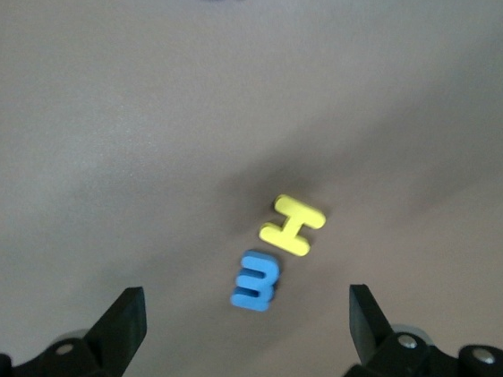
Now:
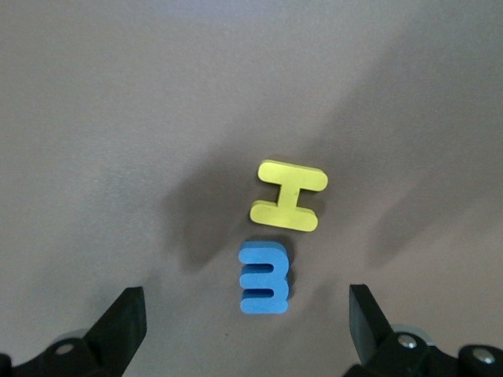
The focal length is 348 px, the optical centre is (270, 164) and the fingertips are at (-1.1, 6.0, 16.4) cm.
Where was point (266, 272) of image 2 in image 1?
[258, 277]
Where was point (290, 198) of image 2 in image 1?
[293, 228]
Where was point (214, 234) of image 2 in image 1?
[226, 238]
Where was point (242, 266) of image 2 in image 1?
[242, 269]
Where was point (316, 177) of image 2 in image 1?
[317, 217]
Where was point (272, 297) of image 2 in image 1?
[258, 298]
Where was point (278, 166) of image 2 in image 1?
[292, 202]
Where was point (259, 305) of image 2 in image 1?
[245, 301]
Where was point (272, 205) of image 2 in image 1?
[278, 229]
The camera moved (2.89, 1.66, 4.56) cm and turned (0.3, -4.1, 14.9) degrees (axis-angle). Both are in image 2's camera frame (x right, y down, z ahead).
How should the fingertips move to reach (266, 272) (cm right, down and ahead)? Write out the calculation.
In image 1: (258, 277)
Lens distortion: small
Corrected for the turn = (258, 277) rotated by (-0.3, 4.1, -14.9) degrees = (312, 275)
Parallax in x = 312 - 266 = 46 px
Pixels from centre = 312 - 270 = 42 px
Depth = (focal length * move right - pixels from centre * move ahead) / parallax = (348 * 2.89 - 42 * 4.56) / 46 = (1005.72 - 191.52) / 46 = 814.2 / 46 = 17.7 cm
Right of the camera = (x - centre x) * depth / focal length = (266 - 270) * 17.7 / 348 = -0.2 cm
Down from the camera = (y - centre y) * depth / focal length = (272 - 164) * 17.7 / 348 = 5.5 cm
Offset = (right, down, depth) - fingertips = (-0.2, 5.5, 17.7) - (-1.1, 6.0, 16.4) = (0.9, -0.5, 1.3) cm
Between the fingers? maybe
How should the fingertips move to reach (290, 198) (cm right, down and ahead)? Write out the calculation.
In image 1: (293, 228)
Lens distortion: small
Corrected for the turn = (293, 228) rotated by (-0.3, 4.1, -14.9) degrees = (334, 219)
Parallax in x = 334 - 290 = 44 px
Pixels from centre = 334 - 270 = 64 px
Depth = (focal length * move right - pixels from centre * move ahead) / parallax = (348 * 2.89 - 64 * 4.56) / 44 = (1005.72 - 291.84) / 44 = 713.88 / 44 = 16.2 cm
Right of the camera = (x - centre x) * depth / focal length = (290 - 270) * 16.2 / 348 = 0.9 cm
Down from the camera = (y - centre y) * depth / focal length = (198 - 164) * 16.2 / 348 = 1.6 cm
Offset = (right, down, depth) - fingertips = (0.9, 1.6, 16.2) - (-1.1, 6.0, 16.4) = (2.0, -4.4, -0.2) cm
Between the fingers? no
